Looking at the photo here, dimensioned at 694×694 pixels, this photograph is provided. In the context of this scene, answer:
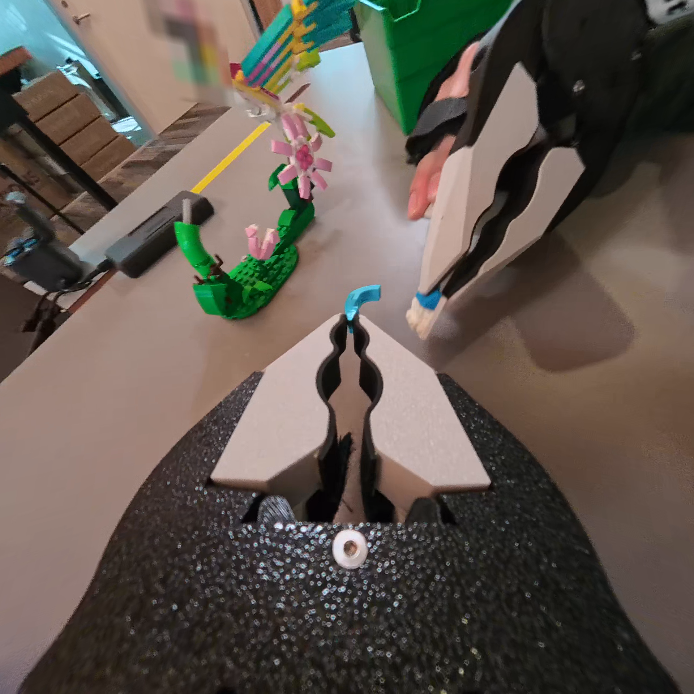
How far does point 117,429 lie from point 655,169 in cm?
43.8

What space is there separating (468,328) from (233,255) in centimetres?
24.4

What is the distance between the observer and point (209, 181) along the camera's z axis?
0.42m

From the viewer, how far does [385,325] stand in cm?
20.3

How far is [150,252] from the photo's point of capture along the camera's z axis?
335mm

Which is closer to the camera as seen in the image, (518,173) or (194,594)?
(194,594)

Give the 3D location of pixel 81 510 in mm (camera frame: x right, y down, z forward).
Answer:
(-177, 109, 194)

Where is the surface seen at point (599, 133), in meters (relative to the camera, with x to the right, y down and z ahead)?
(0.128, -0.109, 0.148)

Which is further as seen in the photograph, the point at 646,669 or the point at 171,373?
the point at 171,373

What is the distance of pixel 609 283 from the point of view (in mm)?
172

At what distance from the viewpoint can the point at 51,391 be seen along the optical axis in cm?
27.0

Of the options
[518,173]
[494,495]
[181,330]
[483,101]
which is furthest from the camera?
[181,330]

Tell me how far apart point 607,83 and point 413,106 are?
215 millimetres

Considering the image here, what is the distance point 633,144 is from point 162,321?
421 mm

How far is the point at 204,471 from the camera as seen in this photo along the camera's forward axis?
2.59 inches

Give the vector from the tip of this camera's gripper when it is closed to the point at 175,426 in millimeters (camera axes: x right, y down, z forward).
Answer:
(-123, 72, 57)

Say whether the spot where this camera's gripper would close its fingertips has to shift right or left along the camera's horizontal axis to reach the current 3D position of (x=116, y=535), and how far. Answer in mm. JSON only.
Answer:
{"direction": "left", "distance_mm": 43}

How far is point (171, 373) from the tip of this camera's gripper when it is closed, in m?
0.17

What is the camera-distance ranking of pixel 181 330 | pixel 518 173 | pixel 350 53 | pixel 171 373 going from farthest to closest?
pixel 350 53, pixel 181 330, pixel 171 373, pixel 518 173

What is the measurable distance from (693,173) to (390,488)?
29.6 centimetres

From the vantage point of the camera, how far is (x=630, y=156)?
218mm

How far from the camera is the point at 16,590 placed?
0.583ft

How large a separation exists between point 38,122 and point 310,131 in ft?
12.42

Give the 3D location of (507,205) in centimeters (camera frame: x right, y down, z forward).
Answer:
(8.5, -7.5, 15.4)

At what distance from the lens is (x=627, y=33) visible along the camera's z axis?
136 mm

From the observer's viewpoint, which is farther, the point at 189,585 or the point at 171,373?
the point at 171,373

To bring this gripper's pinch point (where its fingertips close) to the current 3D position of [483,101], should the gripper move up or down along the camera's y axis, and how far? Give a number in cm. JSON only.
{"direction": "up", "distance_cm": 8.9}
